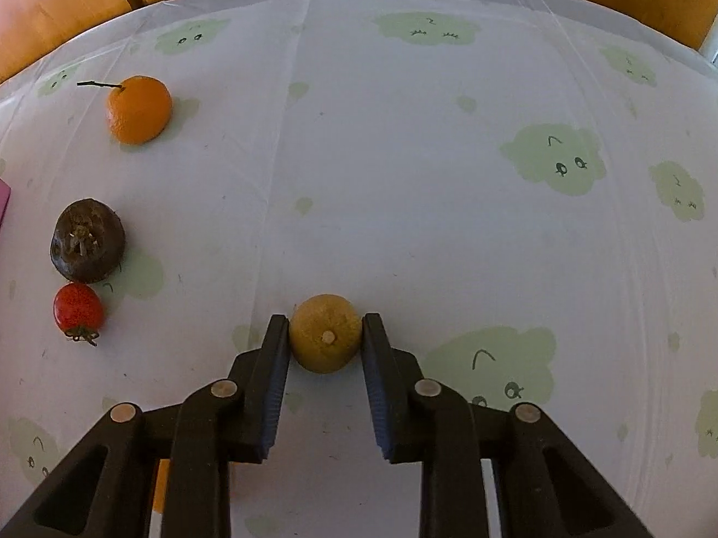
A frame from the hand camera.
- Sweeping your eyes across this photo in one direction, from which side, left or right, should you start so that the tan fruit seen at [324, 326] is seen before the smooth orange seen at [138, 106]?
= right
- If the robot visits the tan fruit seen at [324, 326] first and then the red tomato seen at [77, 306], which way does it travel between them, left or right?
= left
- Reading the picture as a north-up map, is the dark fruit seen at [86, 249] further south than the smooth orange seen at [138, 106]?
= yes
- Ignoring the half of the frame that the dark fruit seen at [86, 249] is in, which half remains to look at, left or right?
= right
